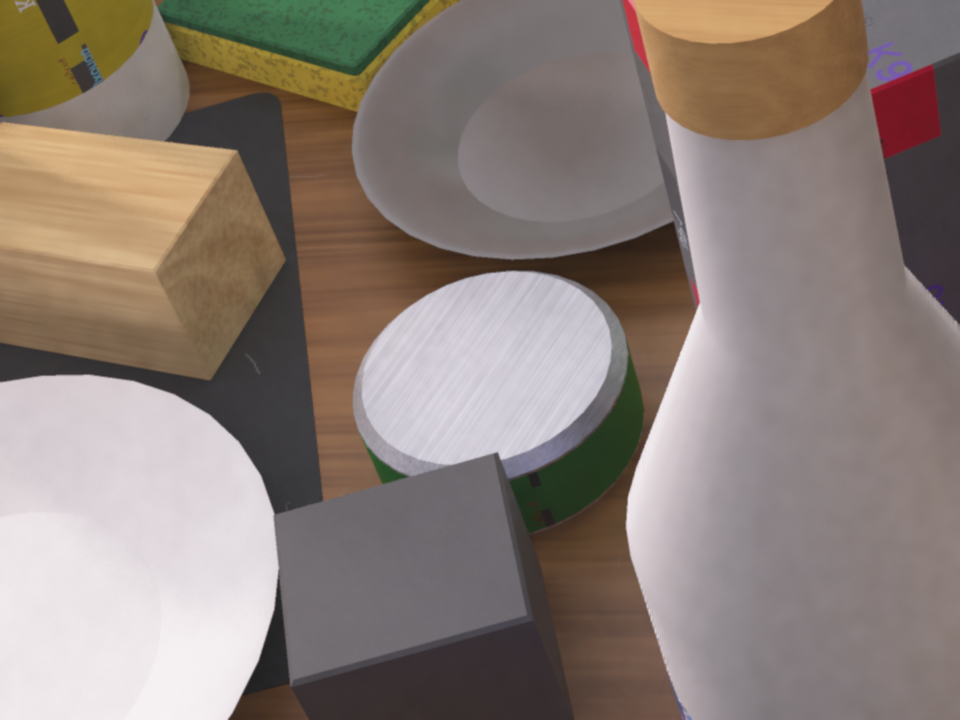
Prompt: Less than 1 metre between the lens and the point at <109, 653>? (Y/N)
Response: Y.

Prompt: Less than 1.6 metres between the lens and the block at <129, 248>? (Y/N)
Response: Y.

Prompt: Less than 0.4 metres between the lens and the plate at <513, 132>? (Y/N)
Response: N.

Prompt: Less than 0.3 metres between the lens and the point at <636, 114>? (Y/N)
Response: N.

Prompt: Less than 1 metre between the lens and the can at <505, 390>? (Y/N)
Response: Y.

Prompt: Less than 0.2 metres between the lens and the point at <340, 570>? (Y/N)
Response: N.

